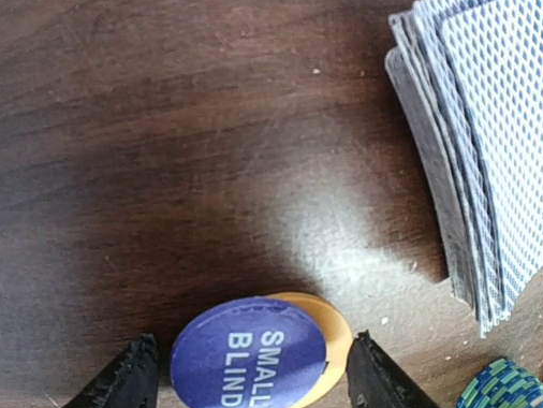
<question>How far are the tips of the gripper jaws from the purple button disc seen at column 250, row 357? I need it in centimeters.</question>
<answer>0.7 cm</answer>
